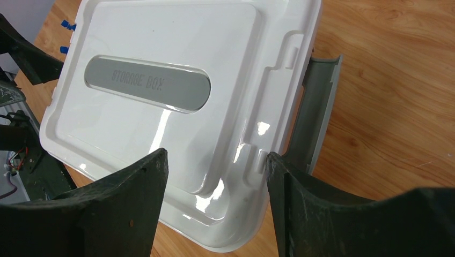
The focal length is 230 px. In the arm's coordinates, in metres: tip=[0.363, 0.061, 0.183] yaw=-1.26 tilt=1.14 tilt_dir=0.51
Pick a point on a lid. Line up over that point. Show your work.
Lid: pixel (182, 75)
Where the gripper would land: (224, 156)
Error right in the image ≈ -0.037 m
Error up in the image ≈ 0.069 m
Image right, in the arm's axes = (cos(yaw), sin(yaw)) = (cos(-1.26), sin(-1.26)) = (0.306, -0.952)
Image up, in the arm's axes = (-sin(yaw), cos(yaw)) = (0.952, 0.306)
Move = error right × image right + error up × image up = -0.037 × (0.306, -0.952) + 0.069 × (0.952, 0.306) = (0.054, 0.056) m
New position = tip + move = (0.363, 0.061) + (0.054, 0.056) = (0.417, 0.117) m
Length of the move = √(0.054² + 0.056²) = 0.078 m
Already lined up (within 0.02 m)? 0.078 ≥ 0.02, so no
